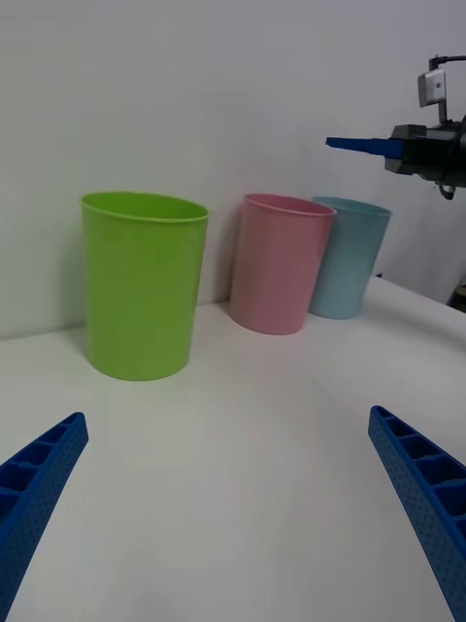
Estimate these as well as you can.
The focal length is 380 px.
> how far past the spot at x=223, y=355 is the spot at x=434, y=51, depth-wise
10.2 inches.
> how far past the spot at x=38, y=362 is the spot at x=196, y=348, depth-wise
3.3 inches.
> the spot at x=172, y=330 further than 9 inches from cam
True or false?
True.
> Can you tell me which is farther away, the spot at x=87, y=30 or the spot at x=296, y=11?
The spot at x=296, y=11.
